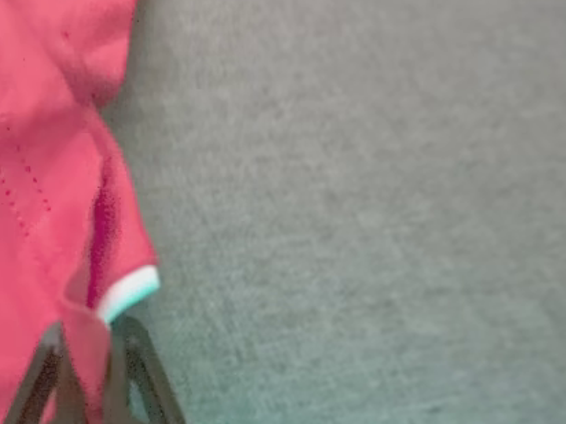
real distance the spot at pixel (x=205, y=74) to the spot at pixel (x=24, y=98): 0.053 metres.
sensor-to-spot at pixel (x=205, y=74) distance: 0.161 metres.
farther target (the spot at pixel (x=290, y=217), the spot at pixel (x=24, y=98)): The spot at pixel (x=290, y=217).
the spot at pixel (x=190, y=330) camera range: 0.116 metres.
